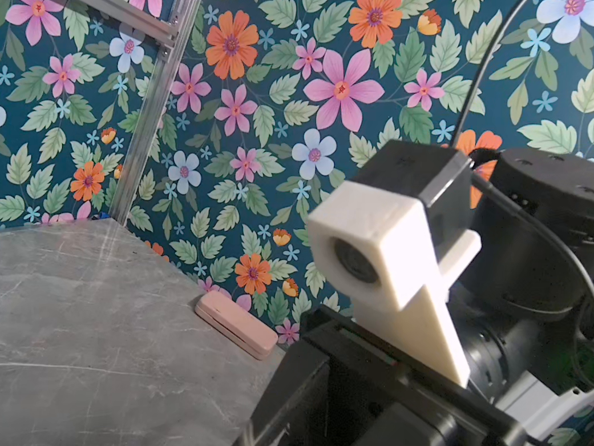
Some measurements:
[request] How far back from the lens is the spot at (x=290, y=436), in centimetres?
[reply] Around 15.3 centimetres.
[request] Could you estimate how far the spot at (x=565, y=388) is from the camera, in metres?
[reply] Around 0.232 metres.
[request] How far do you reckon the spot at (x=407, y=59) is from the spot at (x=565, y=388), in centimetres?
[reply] Around 58.6 centimetres.
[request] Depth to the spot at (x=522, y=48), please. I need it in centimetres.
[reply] Around 65.2 centimetres.
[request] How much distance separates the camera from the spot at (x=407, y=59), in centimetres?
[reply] Around 70.4 centimetres.
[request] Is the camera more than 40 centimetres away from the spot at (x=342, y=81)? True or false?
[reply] True.
